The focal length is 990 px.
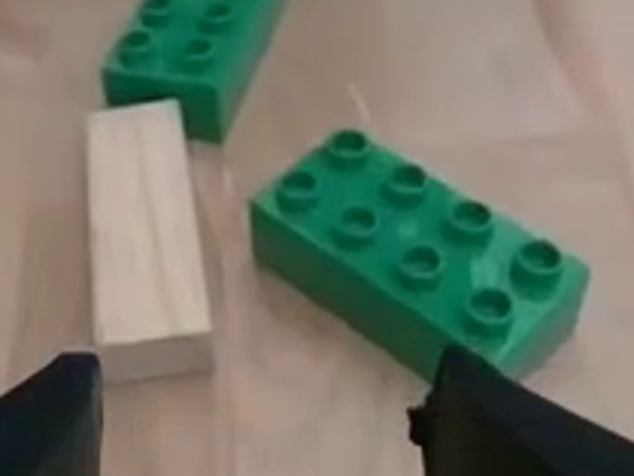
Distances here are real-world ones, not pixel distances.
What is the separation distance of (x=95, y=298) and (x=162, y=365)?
0.064 feet

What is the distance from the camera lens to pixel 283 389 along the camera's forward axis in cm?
20.2

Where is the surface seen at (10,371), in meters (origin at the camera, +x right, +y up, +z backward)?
(-0.066, -0.029, -0.204)

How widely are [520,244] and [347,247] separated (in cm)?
3.3

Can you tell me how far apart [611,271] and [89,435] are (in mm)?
160

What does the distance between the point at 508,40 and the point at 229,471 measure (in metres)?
0.149

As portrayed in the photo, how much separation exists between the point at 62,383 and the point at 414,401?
0.119 m

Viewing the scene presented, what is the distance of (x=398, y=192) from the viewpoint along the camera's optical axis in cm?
20.8

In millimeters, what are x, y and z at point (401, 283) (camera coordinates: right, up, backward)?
(16, -9, -196)

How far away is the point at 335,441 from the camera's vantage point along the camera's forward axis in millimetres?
195

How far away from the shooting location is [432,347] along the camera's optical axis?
0.644ft

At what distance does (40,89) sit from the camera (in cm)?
26.7

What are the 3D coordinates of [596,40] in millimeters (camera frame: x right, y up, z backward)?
(74, 53, -277)

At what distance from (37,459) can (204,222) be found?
0.161 m

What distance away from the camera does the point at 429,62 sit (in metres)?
0.273

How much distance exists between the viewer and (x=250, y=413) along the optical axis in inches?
7.81

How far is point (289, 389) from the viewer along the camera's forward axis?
0.664ft

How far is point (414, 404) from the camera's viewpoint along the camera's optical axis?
201 mm
